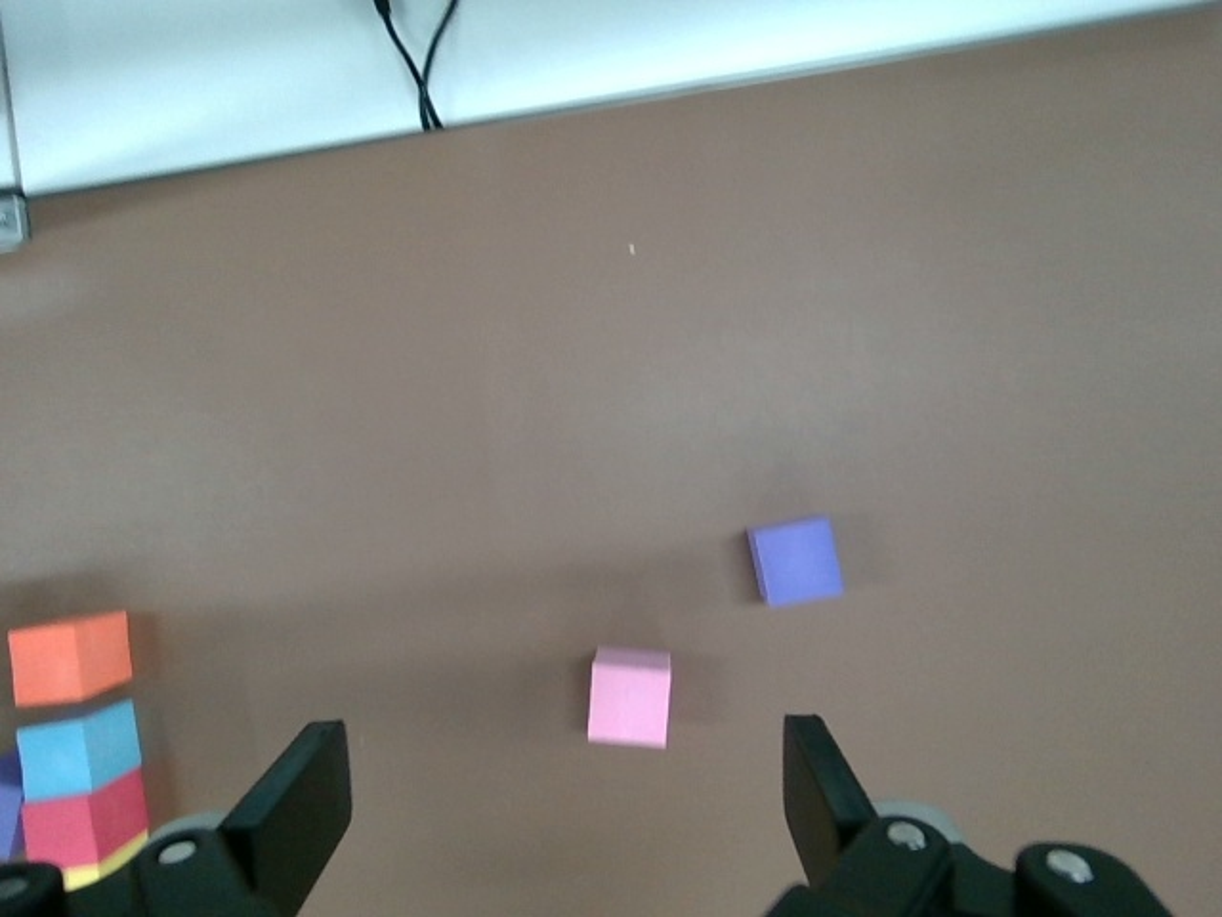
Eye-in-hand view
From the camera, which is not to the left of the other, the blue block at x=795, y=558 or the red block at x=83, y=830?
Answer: the blue block
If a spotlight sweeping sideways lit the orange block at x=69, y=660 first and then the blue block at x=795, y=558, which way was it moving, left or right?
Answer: right
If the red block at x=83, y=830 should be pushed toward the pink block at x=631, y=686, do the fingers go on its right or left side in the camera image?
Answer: left
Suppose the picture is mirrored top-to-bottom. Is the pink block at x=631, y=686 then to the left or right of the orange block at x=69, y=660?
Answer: right
